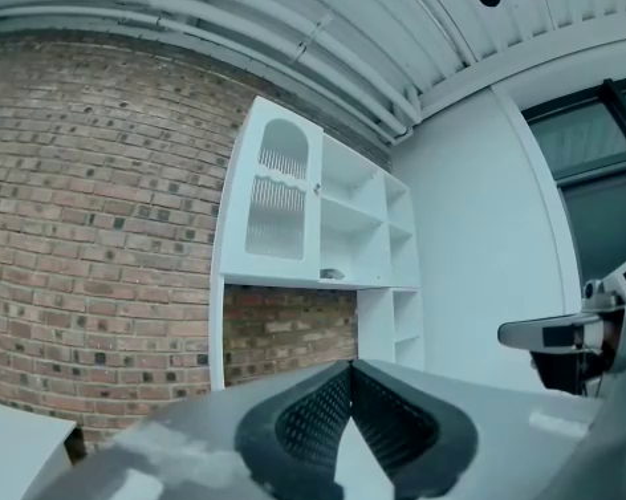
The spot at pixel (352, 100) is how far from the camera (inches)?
That's 50.1 in.

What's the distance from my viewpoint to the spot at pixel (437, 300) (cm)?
Estimated at 113.6 cm.

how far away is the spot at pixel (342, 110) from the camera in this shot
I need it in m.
Around 1.363 m.

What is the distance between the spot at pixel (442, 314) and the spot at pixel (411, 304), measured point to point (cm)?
Close to 31.8 cm.

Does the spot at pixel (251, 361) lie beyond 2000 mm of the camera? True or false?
False.

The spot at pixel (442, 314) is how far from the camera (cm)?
Approximately 108.8 cm.

